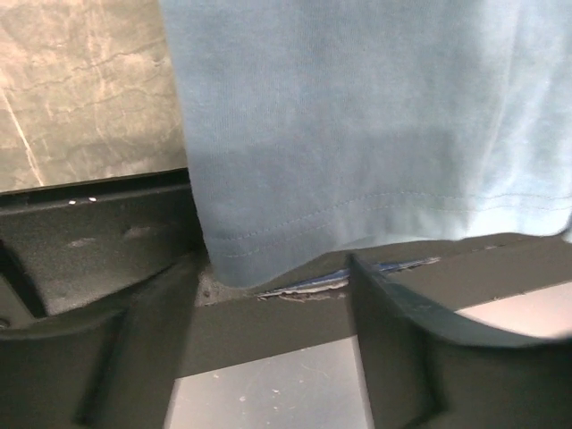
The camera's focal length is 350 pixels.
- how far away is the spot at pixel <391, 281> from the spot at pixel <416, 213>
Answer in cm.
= 5.4
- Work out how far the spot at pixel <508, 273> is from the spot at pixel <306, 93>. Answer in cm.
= 17.8
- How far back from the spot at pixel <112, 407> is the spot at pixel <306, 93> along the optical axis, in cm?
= 4.3
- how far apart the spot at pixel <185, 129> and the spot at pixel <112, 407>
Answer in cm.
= 8.1
